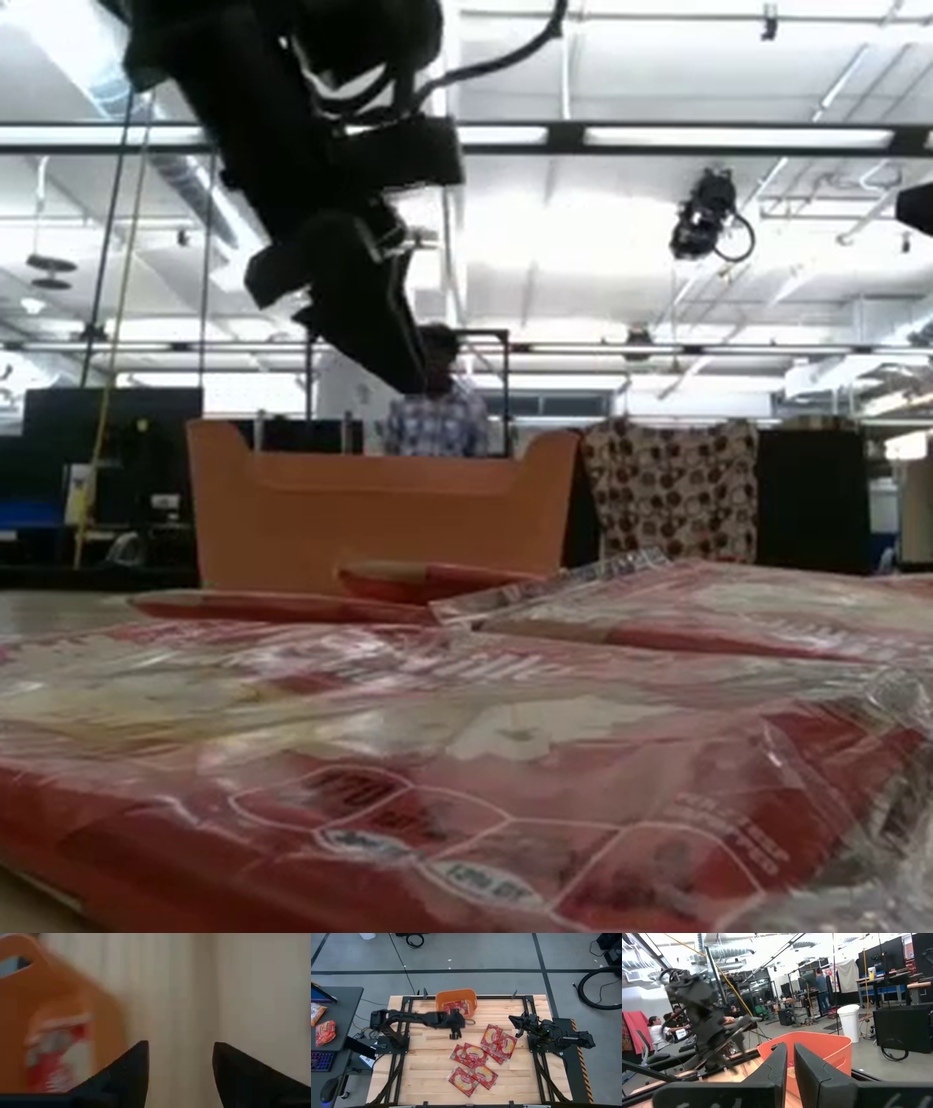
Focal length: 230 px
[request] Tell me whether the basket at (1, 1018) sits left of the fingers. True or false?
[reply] true
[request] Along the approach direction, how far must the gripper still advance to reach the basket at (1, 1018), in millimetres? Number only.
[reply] 164
